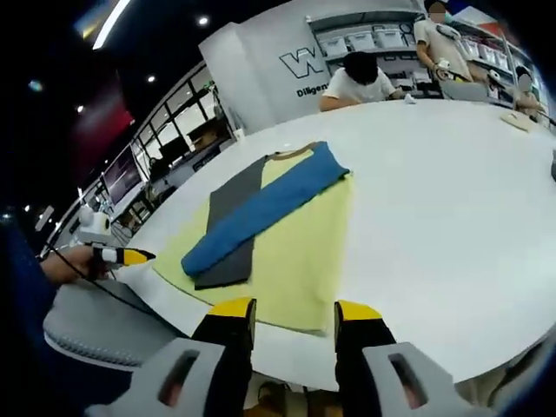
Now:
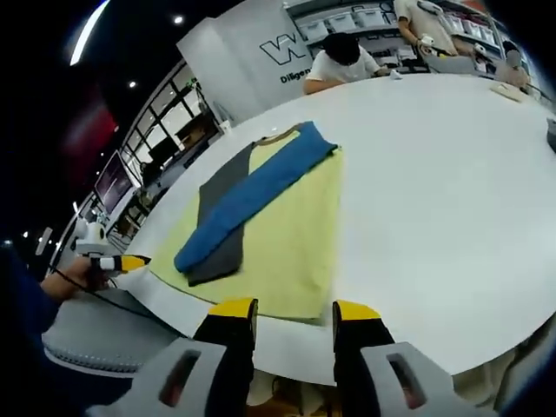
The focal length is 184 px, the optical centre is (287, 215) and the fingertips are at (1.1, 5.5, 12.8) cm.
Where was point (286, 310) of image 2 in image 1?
[290, 321]
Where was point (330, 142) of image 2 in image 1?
[343, 167]
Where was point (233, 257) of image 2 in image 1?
[241, 267]
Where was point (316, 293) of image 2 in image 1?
[320, 307]
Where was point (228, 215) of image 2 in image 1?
[239, 226]
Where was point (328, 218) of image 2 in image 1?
[336, 241]
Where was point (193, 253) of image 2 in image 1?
[201, 258]
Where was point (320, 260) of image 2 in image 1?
[325, 278]
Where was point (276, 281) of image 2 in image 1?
[283, 294]
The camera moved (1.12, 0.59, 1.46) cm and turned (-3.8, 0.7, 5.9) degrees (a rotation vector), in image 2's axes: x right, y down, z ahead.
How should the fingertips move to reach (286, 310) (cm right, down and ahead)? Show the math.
Same point in image 1: (290, 321)
Lens distortion: too large to triangulate
Depth by eye ~ 13.4 cm
Right of the camera ~ -0.1 cm
Down from the camera ~ 7.6 cm
From the fingertips = (right, down, depth) - fingertips = (-0.1, 7.6, 13.4) - (1.1, 5.5, 12.8) = (-1.2, 2.1, 0.6) cm
Between the fingers? no
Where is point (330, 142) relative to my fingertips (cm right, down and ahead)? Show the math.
Same point in image 1: (343, 167)
Lens distortion: small
With the camera's turn undone = (343, 167) rotated by (3.8, -0.7, -5.9) degrees = (336, 148)
Disparity in x = 336 - 330 = 6 px, too small to triangulate
Depth by eye ~ 28.6 cm
Right of the camera ~ 7.3 cm
Down from the camera ~ -12.3 cm
From the fingertips = (right, down, depth) - fingertips = (7.3, -12.3, 28.6) - (1.1, 5.5, 12.8) = (6.2, -17.8, 15.8) cm
Between the fingers? no
